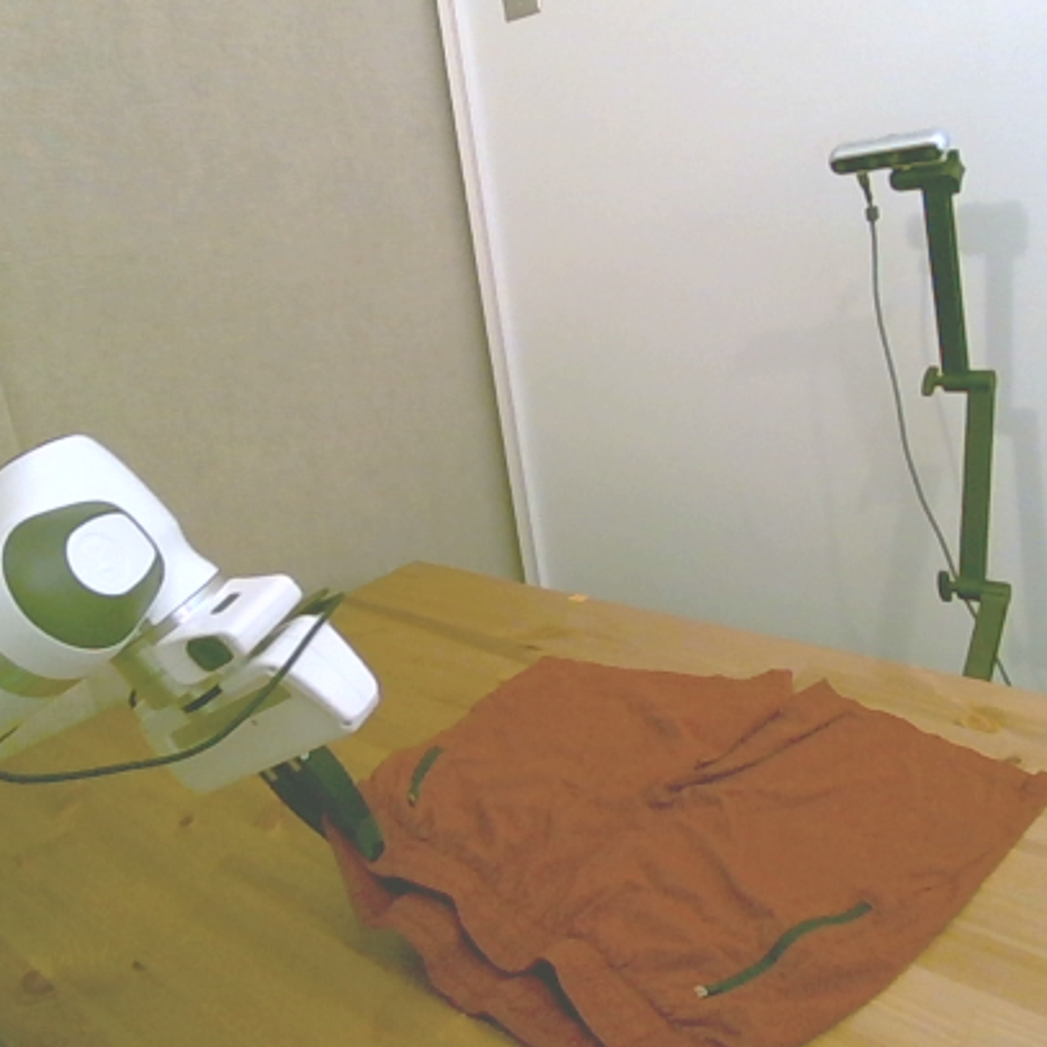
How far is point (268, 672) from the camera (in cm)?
61.9
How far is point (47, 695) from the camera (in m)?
0.559
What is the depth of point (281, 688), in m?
0.633
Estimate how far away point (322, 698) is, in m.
0.614
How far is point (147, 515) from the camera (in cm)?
63.6
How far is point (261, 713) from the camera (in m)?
0.650
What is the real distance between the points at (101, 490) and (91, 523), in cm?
5.3
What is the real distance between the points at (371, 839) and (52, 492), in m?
0.315
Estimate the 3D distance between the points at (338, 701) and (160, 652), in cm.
11.6
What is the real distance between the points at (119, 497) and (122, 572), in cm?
7.1
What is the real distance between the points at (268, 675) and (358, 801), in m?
0.133
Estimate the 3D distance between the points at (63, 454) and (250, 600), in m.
0.144
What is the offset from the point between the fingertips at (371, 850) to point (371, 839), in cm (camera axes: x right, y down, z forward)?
0.2, -1.0, -0.8
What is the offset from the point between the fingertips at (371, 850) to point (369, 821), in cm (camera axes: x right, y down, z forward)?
-0.1, -2.2, -0.6
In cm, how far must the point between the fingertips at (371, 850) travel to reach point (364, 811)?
3.1
